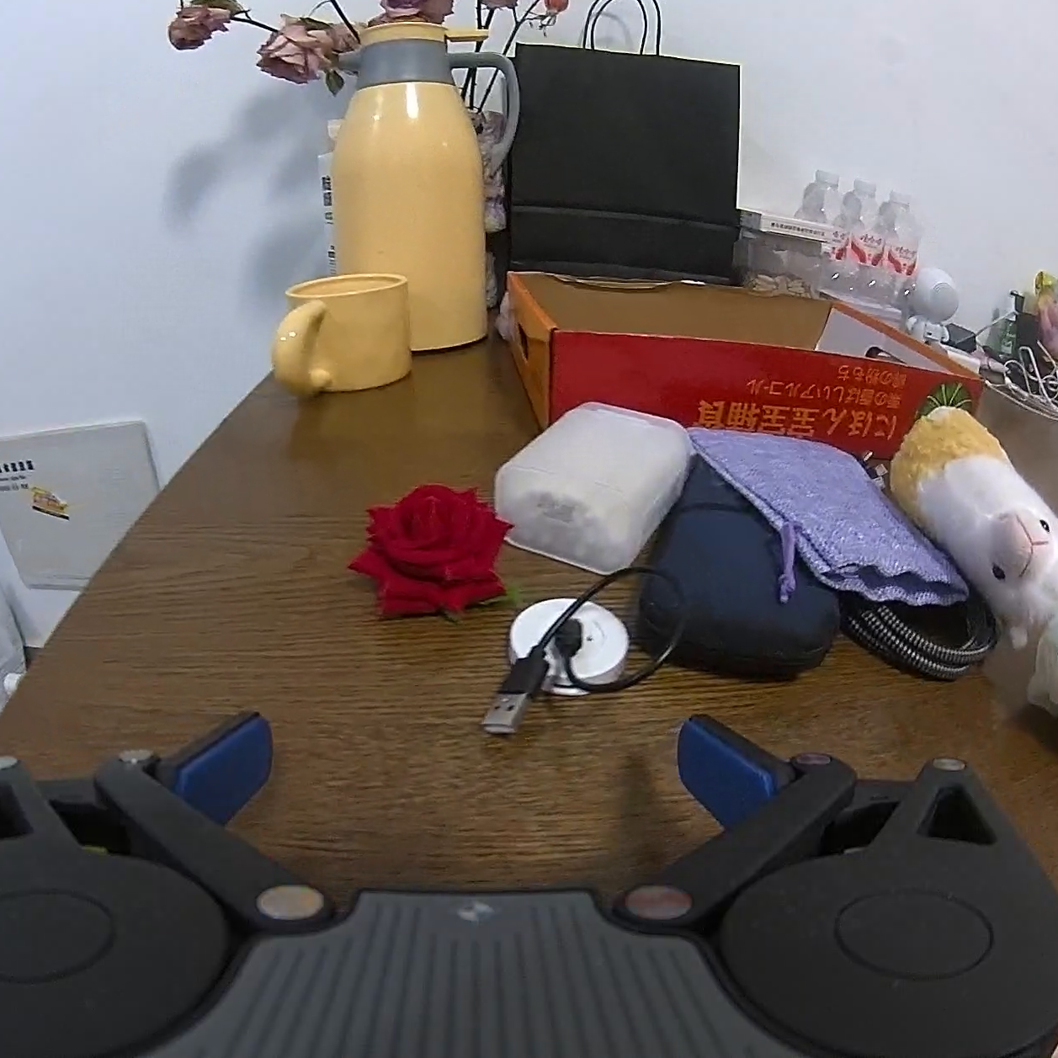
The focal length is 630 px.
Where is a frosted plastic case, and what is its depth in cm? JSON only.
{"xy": [585, 493], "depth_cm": 24.2}
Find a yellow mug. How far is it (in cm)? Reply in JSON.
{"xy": [342, 337], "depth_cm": 41.9}
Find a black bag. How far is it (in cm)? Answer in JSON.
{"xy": [725, 558], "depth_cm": 21.1}
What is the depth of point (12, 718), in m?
0.184
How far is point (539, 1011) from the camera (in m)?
0.045
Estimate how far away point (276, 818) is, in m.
0.161
